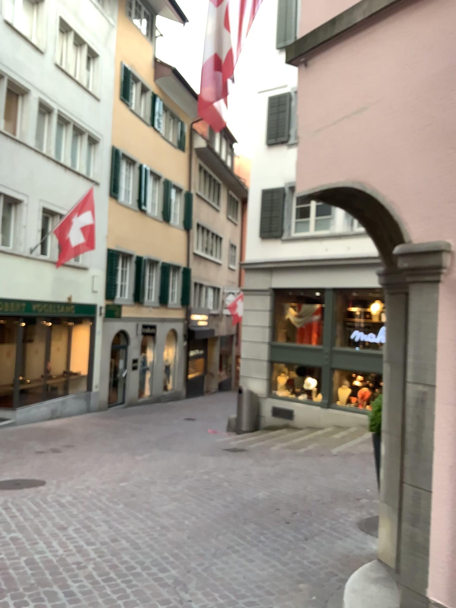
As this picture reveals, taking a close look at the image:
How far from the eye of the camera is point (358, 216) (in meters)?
3.52

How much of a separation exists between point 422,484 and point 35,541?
332cm

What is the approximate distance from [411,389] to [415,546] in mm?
770

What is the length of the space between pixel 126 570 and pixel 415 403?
2.57 meters

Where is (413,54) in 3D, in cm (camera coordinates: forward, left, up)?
(274, -98, 132)

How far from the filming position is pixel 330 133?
323cm

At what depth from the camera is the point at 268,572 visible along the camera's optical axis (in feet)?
12.8

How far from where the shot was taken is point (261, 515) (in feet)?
16.4

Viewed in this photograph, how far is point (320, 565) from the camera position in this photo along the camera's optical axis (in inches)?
159

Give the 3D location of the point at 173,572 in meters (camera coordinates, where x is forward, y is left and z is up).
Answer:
(3.84, 0.41, -2.02)

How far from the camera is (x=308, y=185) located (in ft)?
10.8

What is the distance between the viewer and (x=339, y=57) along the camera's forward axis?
3203 millimetres

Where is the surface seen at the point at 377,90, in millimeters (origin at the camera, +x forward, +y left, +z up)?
(2932, -847, 1208)

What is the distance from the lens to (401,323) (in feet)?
12.0

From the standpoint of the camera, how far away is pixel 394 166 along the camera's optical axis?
9.21 feet
